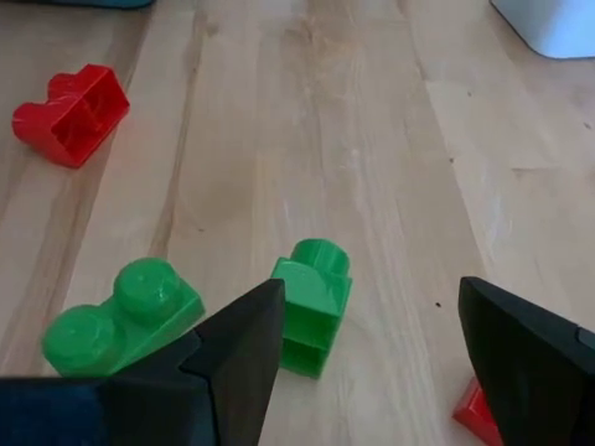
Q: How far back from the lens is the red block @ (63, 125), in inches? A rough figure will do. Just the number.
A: 9
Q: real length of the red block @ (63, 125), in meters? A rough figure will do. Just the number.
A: 0.07
